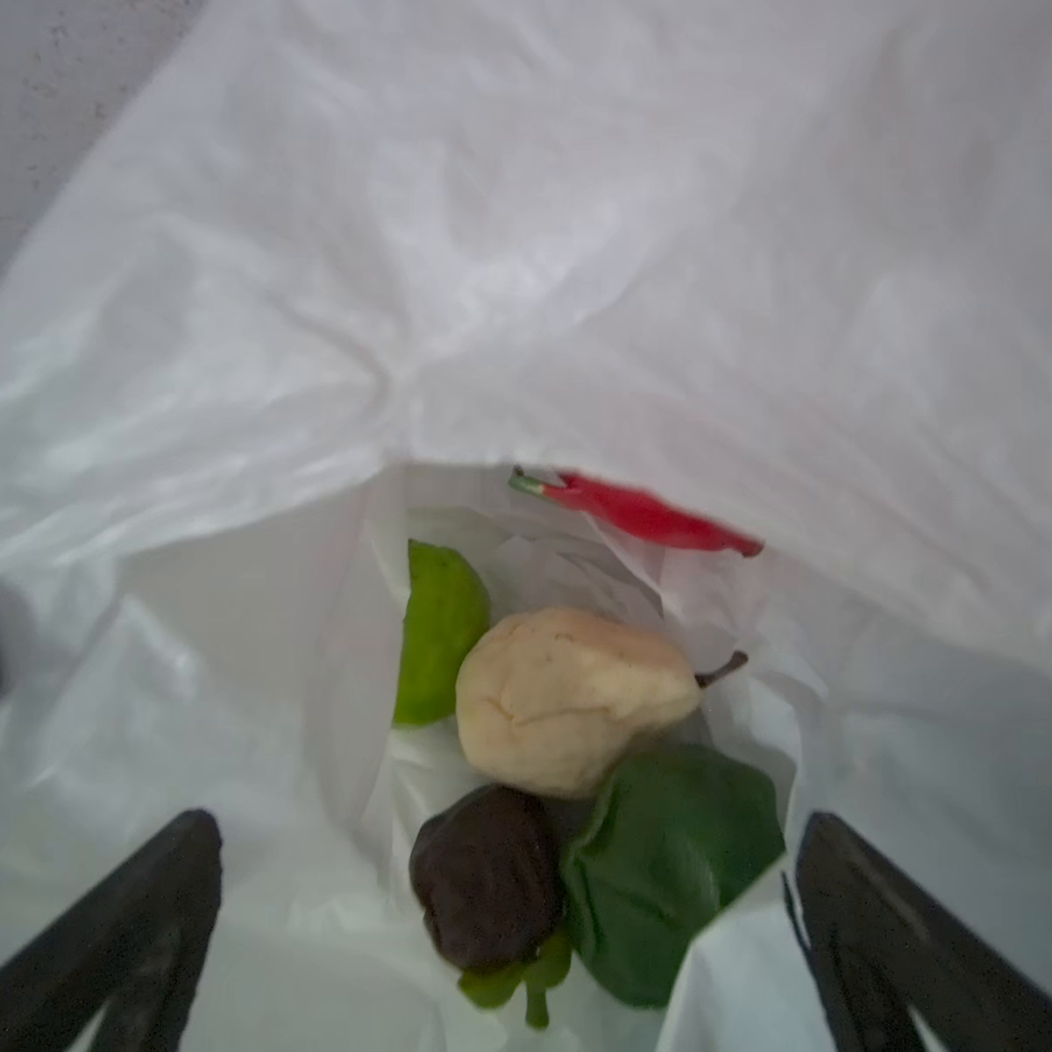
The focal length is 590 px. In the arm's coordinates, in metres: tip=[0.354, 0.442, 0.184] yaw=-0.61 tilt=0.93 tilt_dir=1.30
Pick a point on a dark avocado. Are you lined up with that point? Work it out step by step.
Dark avocado: at (487, 879)
Going straight down, the gripper lands at: (644, 808)
Gap right in the picture ≈ -0.054 m
Gap up in the picture ≈ -0.021 m
Picture right, in the arm's axes = (cos(yaw), sin(yaw)) = (cos(-0.61), sin(-0.61)) = (0.820, -0.573)
Picture up, in the arm's axes = (-sin(yaw), cos(yaw)) = (0.573, 0.820)
Move = gap right · picture right + gap up · picture up = -0.054 · (0.820, -0.573) + (-0.021) · (0.573, 0.820) = (-0.056, 0.014) m
New position = tip + move = (0.354, 0.442) + (-0.056, 0.014) = (0.298, 0.456) m
Length of the move = √((-0.056)² + 0.014²) = 0.058 m
Lined up (within 0.02 m)? 0.058 ≥ 0.02, so no
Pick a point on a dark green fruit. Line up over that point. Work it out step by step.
Dark green fruit: at (669, 866)
Going straight down, the gripper lands at: (644, 808)
Gap right in the picture ≈ 0.008 m
Gap up in the picture ≈ -0.014 m
Picture right, in the arm's axes = (cos(yaw), sin(yaw)) = (cos(-0.61), sin(-0.61)) = (0.820, -0.573)
Picture up, in the arm's axes = (-sin(yaw), cos(yaw)) = (0.573, 0.820)
Move = gap right · picture right + gap up · picture up = 0.008 · (0.820, -0.573) + (-0.014) · (0.573, 0.820) = (-0.001, -0.016) m
New position = tip + move = (0.354, 0.442) + (-0.001, -0.016) = (0.353, 0.426) m
Length of the move = √((-0.001)² + (-0.016)²) = 0.016 m
Lined up to begin with (within 0.02 m)? 0.016 < 0.02, so yes
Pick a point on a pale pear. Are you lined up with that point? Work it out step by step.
Pale pear: at (572, 698)
Going straight down, the gripper lands at: (644, 808)
Gap right in the picture ≈ -0.020 m
Gap up in the picture ≈ 0.032 m
Picture right, in the arm's axes = (cos(yaw), sin(yaw)) = (cos(-0.61), sin(-0.61)) = (0.820, -0.573)
Picture up, in the arm's axes = (-sin(yaw), cos(yaw)) = (0.573, 0.820)
Move = gap right · picture right + gap up · picture up = -0.020 · (0.820, -0.573) + 0.032 · (0.573, 0.820) = (0.002, 0.038) m
New position = tip + move = (0.354, 0.442) + (0.002, 0.038) = (0.356, 0.480) m
Length of the move = √(0.002² + 0.038²) = 0.038 m
Lined up (within 0.02 m)? 0.038 ≥ 0.02, so no
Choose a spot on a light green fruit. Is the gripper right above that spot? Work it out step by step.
Light green fruit: at (441, 638)
Going straight down, the gripper lands at: (644, 808)
Gap right in the picture ≈ -0.077 m
Gap up in the picture ≈ 0.058 m
Picture right, in the arm's axes = (cos(yaw), sin(yaw)) = (cos(-0.61), sin(-0.61)) = (0.820, -0.573)
Picture up, in the arm's axes = (-sin(yaw), cos(yaw)) = (0.573, 0.820)
Move = gap right · picture right + gap up · picture up = -0.077 · (0.820, -0.573) + 0.058 · (0.573, 0.820) = (-0.030, 0.092) m
New position = tip + move = (0.354, 0.442) + (-0.030, 0.092) = (0.324, 0.534) m
Length of the move = √((-0.030)² + 0.092²) = 0.097 m
Lined up (within 0.02 m)? 0.097 ≥ 0.02, so no
